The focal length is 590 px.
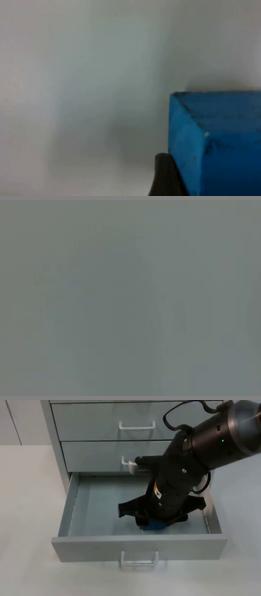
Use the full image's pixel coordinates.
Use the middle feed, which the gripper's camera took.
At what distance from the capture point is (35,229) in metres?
0.35

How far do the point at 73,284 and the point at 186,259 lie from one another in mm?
68

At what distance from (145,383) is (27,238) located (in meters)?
0.11

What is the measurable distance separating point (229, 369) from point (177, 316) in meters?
0.04

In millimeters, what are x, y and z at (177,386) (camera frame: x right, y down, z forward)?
(26, 50, 332)

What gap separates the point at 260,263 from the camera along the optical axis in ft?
1.15

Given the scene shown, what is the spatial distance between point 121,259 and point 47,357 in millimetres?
71

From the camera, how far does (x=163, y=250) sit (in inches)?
13.88

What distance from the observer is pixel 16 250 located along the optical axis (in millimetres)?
351

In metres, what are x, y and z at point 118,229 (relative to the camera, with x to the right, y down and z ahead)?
(-0.007, -0.040, 0.355)

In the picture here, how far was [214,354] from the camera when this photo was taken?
33.7 cm

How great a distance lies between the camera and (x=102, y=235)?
13.95 inches

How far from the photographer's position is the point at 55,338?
0.34 m

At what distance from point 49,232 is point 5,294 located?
0.148 ft

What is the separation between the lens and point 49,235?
354 millimetres

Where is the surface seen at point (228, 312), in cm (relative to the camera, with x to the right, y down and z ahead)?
(5.7, 0.8, 34.3)

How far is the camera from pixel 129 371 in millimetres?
333

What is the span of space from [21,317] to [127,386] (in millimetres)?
72
